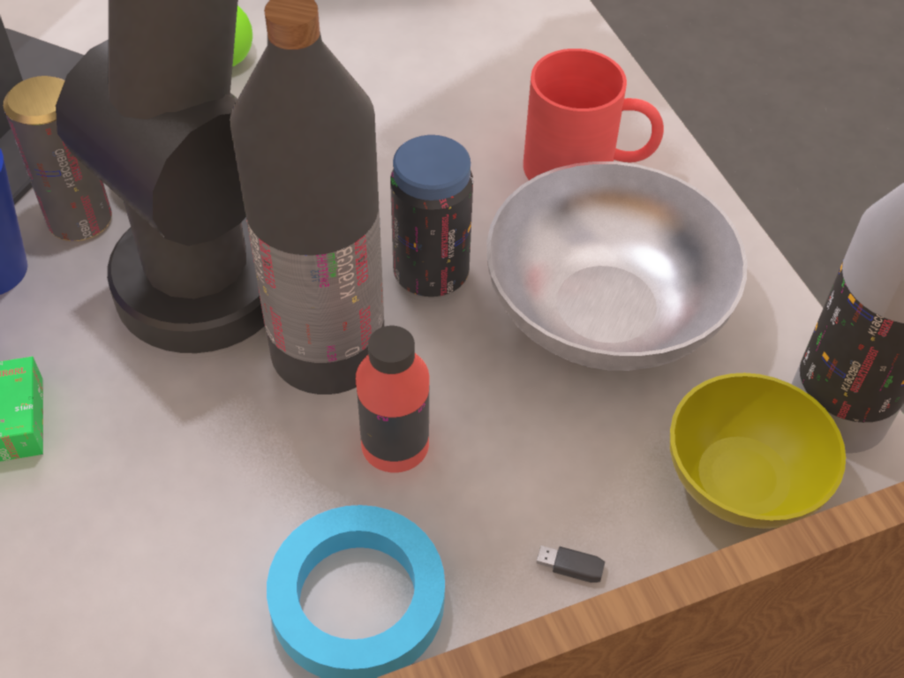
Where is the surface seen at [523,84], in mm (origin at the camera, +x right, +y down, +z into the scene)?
(66, -237, 1094)

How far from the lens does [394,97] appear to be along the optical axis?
1.079m

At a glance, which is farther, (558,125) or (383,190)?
(383,190)

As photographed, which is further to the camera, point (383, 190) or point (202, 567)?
point (383, 190)

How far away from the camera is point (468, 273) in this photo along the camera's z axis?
3.079 ft

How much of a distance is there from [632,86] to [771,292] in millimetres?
263

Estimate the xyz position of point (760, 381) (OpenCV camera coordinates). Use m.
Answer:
(0.219, 0.030, 0.836)

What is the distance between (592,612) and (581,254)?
0.452m

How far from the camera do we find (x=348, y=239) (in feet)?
2.469

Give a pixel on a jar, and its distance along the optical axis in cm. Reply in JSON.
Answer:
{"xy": [431, 214], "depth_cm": 85.3}

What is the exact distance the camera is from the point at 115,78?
0.751 meters

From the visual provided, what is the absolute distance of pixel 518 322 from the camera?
852 millimetres

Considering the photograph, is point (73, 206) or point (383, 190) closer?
point (73, 206)

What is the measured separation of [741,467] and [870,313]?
155 mm

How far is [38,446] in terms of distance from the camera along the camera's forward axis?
2.719 feet

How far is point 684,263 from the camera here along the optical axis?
36.89 inches

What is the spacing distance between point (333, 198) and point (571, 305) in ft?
0.899

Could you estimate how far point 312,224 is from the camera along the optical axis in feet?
2.394
